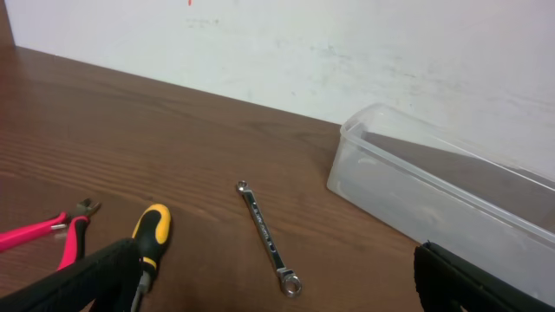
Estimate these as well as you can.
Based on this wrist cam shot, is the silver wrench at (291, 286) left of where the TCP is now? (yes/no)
No.
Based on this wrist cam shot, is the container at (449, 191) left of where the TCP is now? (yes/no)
No.
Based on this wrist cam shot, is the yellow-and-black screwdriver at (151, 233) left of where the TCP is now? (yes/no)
Yes.
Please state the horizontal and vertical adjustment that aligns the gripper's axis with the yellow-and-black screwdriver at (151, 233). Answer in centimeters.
It's 11.5 cm to the left and 10.1 cm down in the gripper's frame.
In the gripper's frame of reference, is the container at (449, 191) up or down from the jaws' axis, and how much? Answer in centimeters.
The up/down offset of the container at (449, 191) from the tool axis, in the gripper's frame, is 10.0 cm down.
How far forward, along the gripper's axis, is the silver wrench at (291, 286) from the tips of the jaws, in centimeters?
11.7 cm or so.
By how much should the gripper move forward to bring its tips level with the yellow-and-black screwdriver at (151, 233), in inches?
Still 4.9 in.
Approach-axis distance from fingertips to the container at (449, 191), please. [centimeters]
The container at (449, 191): 19.2 cm.
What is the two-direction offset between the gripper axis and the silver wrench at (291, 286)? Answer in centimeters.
In the tool frame, pointing the fingers straight at the silver wrench at (291, 286) calls for a shift of 1.2 cm to the right and 15.9 cm down.
